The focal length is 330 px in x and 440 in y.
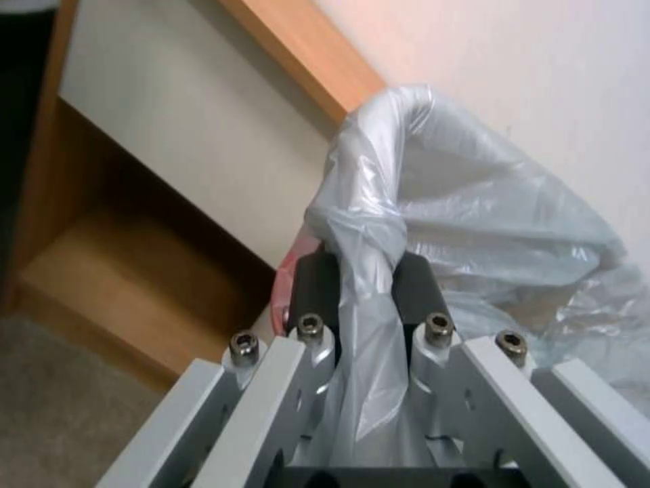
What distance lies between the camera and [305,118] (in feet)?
1.00

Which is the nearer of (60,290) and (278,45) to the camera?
(278,45)

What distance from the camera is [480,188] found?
151 mm

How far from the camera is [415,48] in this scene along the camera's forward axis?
1.926 feet

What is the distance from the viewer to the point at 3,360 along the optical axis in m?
0.41

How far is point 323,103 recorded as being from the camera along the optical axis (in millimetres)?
283

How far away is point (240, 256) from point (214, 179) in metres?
0.36

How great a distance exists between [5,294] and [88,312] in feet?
0.33

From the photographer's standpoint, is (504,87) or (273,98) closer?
(273,98)

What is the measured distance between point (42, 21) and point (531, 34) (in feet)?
2.32

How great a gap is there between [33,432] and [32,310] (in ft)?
0.41

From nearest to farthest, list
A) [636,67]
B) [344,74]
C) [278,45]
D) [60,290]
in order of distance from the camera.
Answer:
[278,45] → [344,74] → [60,290] → [636,67]

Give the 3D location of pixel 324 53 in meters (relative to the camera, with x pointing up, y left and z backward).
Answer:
(0.154, 0.001, -0.358)

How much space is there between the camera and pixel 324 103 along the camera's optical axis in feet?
0.93

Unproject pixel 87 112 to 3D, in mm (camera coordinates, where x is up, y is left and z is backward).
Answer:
(94, 231, -316)

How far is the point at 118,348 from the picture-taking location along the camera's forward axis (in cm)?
46.3

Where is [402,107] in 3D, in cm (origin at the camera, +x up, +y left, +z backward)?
(3.7, -2.8, -12.2)

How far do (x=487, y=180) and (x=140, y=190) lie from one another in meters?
0.62

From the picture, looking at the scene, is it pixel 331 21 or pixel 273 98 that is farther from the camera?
pixel 331 21

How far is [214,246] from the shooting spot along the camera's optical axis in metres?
0.65

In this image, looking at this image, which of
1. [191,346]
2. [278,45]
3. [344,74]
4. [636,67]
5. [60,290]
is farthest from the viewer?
[636,67]

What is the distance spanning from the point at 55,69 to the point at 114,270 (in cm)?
25.3

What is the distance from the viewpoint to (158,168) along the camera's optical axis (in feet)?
1.11
